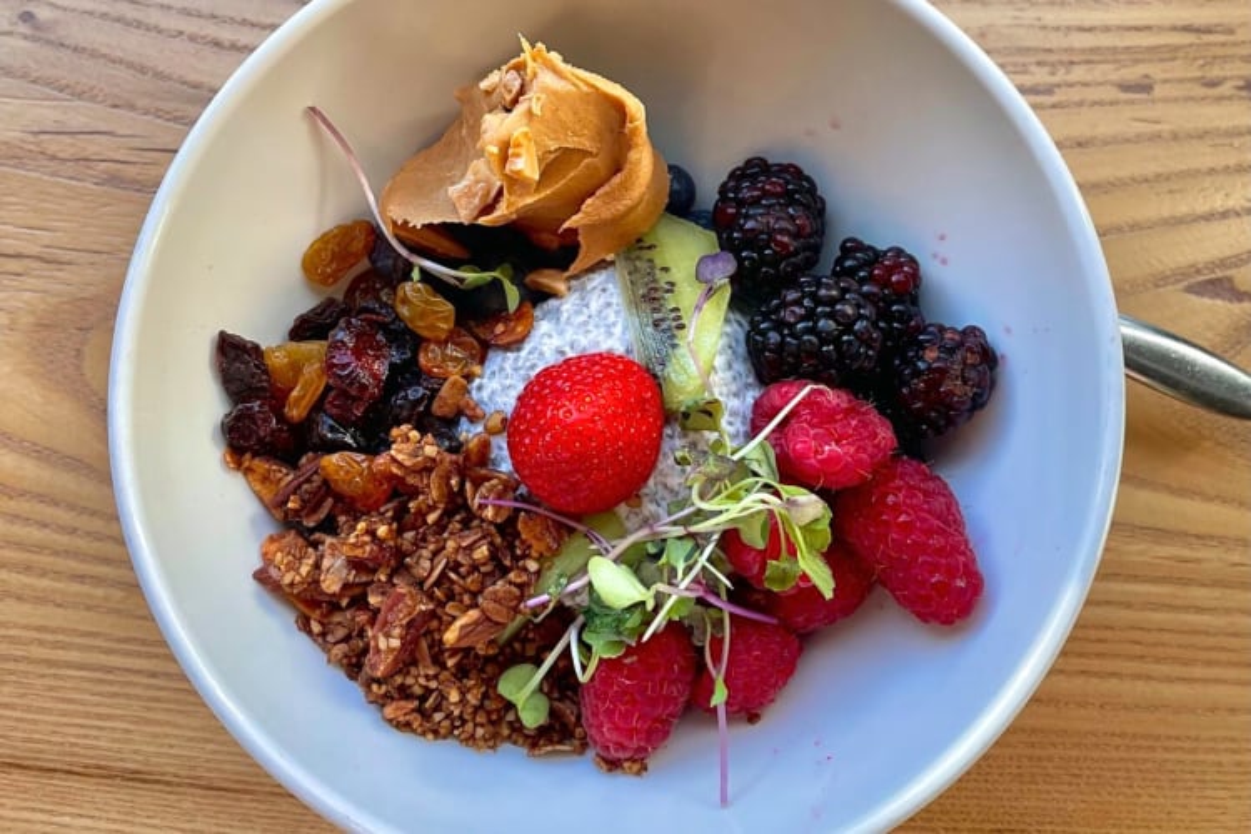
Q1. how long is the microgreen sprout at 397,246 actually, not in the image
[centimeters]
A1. I'd put the microgreen sprout at 397,246 at 4.6 centimeters.

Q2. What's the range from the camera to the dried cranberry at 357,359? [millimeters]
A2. The camera is 257 millimeters from the dried cranberry at 357,359.

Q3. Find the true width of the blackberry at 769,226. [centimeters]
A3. Maybe 1.8 centimeters.

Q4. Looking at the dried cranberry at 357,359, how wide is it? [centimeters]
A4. Something like 1.0 centimeters.

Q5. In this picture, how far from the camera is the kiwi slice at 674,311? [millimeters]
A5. The depth is 261 millimeters.

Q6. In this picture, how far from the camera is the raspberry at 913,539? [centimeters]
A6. It's 23.8 centimeters away.

